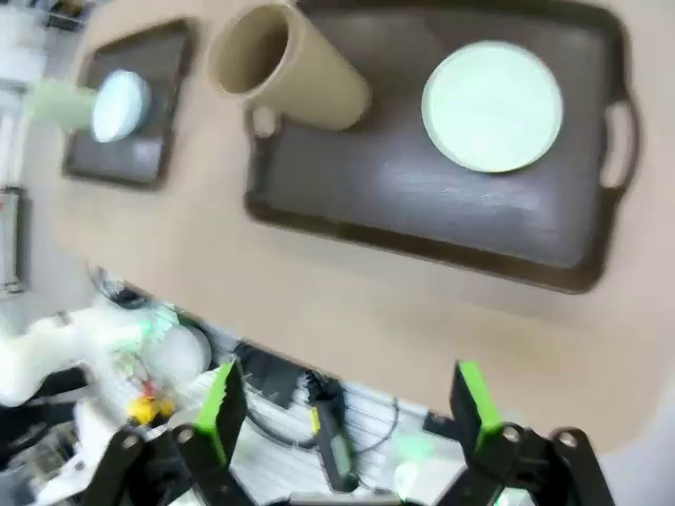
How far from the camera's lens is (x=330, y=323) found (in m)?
0.43

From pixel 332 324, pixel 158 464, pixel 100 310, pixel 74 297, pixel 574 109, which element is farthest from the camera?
pixel 74 297

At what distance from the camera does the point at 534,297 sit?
1.096ft

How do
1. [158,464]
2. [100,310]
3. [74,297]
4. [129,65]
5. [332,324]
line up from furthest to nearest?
[74,297] > [100,310] > [129,65] > [332,324] > [158,464]

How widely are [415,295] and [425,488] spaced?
1.014ft

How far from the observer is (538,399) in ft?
1.11

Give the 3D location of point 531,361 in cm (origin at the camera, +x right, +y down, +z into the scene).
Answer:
(19.1, 10.1, 33.9)

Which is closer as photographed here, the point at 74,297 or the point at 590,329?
the point at 590,329

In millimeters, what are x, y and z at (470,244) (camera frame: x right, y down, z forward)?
(128, -15, 356)

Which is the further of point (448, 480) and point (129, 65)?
point (129, 65)

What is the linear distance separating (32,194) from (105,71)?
331.7 centimetres

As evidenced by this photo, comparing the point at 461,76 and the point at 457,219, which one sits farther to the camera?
the point at 457,219

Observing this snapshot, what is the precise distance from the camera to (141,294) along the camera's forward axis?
2.564 ft

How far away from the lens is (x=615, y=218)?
0.904ft

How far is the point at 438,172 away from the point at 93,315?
0.79 meters

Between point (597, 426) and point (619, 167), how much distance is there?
263 mm

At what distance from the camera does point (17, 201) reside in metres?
2.97

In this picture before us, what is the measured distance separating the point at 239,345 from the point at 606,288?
1.914 feet

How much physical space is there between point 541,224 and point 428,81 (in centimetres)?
18.1

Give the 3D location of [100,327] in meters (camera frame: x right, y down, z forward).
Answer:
(-0.536, 0.153, 0.738)

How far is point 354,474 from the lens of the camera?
0.58 m

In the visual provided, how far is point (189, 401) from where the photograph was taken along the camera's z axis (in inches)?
30.32

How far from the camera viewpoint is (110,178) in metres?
0.60
